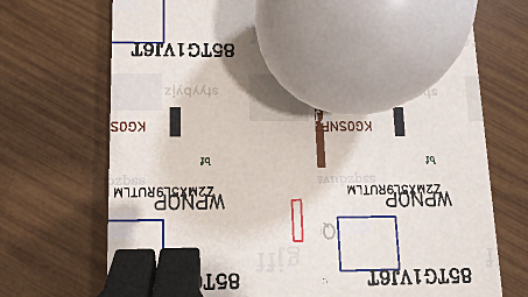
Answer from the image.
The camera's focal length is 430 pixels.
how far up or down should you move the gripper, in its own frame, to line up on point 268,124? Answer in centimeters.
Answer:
up 0.3 cm
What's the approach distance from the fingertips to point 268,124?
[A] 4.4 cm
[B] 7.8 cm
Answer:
B
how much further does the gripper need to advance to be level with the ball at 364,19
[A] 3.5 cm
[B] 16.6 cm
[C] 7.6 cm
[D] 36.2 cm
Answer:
A
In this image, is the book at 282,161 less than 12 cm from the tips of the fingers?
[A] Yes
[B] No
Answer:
A
